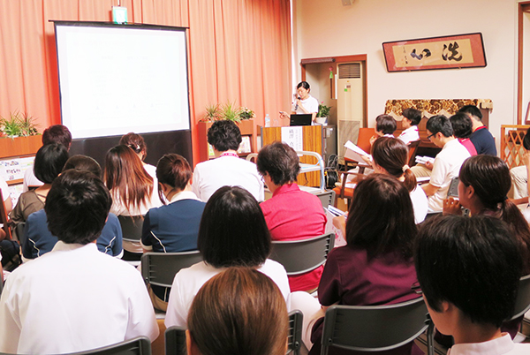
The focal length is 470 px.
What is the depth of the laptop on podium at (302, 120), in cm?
627.7
